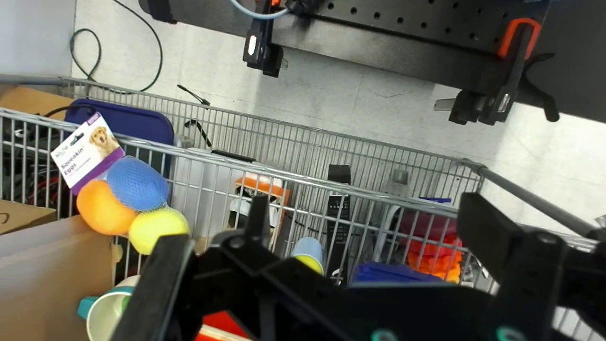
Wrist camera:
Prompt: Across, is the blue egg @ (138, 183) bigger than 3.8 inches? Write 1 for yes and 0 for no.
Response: 0

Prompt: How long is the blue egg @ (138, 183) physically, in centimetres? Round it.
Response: About 8 centimetres, I think.

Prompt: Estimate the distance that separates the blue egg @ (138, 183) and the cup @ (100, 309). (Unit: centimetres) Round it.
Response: Somewhere around 22 centimetres.

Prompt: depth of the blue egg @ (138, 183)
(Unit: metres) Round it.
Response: It's about 0.45 metres away.

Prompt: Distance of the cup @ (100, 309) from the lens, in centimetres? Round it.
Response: It's roughly 51 centimetres from the lens.

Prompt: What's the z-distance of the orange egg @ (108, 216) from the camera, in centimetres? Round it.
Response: Around 46 centimetres.

